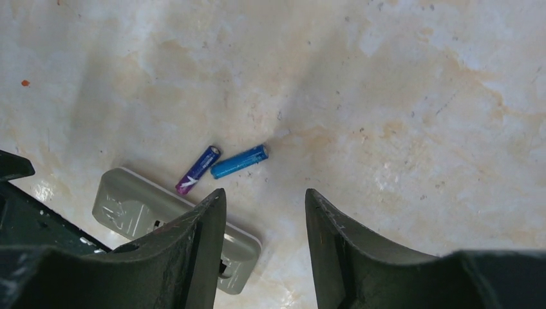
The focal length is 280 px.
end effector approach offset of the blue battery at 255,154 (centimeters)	4
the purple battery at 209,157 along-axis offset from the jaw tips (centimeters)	4
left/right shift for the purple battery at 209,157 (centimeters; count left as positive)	+4
